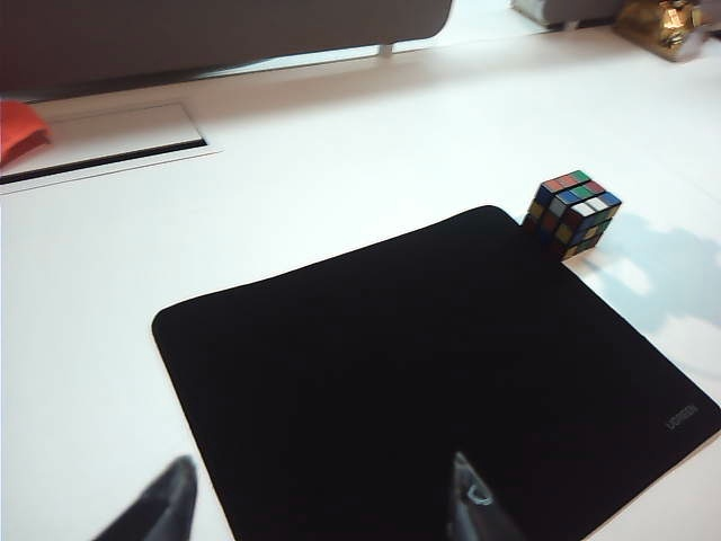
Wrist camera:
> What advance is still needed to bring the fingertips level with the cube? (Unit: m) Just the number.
0.379
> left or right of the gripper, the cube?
right
